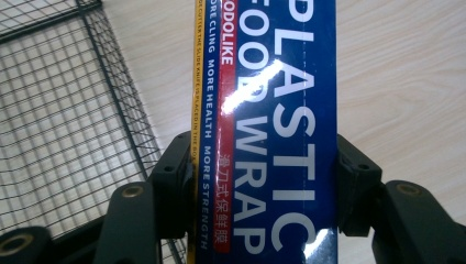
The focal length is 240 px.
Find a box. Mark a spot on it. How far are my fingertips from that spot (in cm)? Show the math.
Where the fingertips would meet: at (253, 148), depth ≈ 11.4 cm
Box: at (264, 132), depth ≈ 8.1 cm
Ahead = object depth − fingertip depth = 8.1 − 11.4 = -3.3 cm
Right of the fingertips ≈ 0.1 cm
Down from the fingertips ≈ -0.7 cm
Straight-line distance = √(ahead² + right² + down²) = √((-3.3)² + 0.1² + (-0.7)²) = 3.4 cm
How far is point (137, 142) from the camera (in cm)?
24.8
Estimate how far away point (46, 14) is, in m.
0.255
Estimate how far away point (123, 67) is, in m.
0.253
